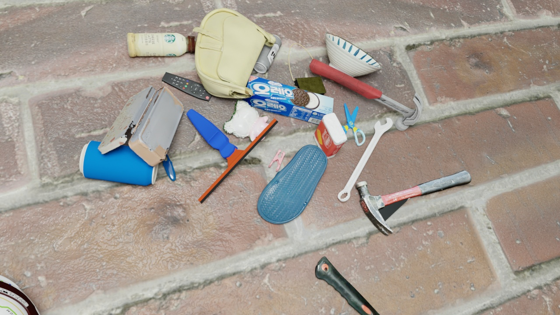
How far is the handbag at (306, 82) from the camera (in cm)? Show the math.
Edges: (294, 43), (314, 93)
Physical size ≈ 14.5 cm
Size in the image = √((314 − 294)² + (93 − 43)²) = 54 px
Focal length ≈ 400 px
Distance from the camera = focal length × physical size ÷ size in the image = 400 × 14.5 ÷ 54 = 107.4 cm
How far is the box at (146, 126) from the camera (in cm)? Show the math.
Edges: (165, 86), (138, 156)
Physical size ≈ 16.2 cm
Size in the image = √((165 − 138)² + (156 − 86)²) = 75 px
Distance from the camera = focal length × physical size ÷ size in the image = 400 × 16.2 ÷ 75 = 86.4 cm
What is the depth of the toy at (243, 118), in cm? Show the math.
Edges: (235, 105), (267, 125)
Physical size ≈ 9.2 cm
Size in the image = √((267 − 235)² + (125 − 105)²) = 38 px
Distance from the camera = focal length × physical size ÷ size in the image = 400 × 9.2 ÷ 38 = 96.8 cm
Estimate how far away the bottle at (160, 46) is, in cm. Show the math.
Edges: (127, 45), (195, 45)
Physical size ≈ 16.7 cm
Size in the image = 195 − 127 = 68 px
Distance from the camera = focal length × physical size ÷ size in the image = 400 × 16.7 ÷ 68 = 98.2 cm
